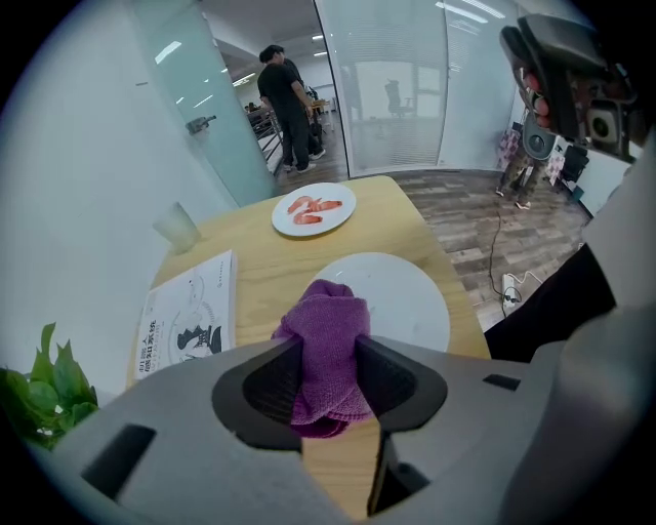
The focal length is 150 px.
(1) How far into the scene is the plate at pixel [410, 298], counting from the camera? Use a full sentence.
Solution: The distance from the camera to the plate at pixel [410, 298] is 5.9 in.
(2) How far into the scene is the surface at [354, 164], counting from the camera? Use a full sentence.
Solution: The distance from the camera to the surface at [354, 164] is 63.8 in.
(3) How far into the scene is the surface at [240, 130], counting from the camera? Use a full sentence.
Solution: The distance from the camera to the surface at [240, 130] is 39.2 in.
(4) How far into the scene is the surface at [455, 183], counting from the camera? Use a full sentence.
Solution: The distance from the camera to the surface at [455, 183] is 54.9 in.
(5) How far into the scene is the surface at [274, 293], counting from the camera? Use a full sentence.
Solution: The distance from the camera to the surface at [274, 293] is 7.5 in.
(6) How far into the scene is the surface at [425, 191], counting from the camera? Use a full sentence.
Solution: The distance from the camera to the surface at [425, 191] is 53.9 in.
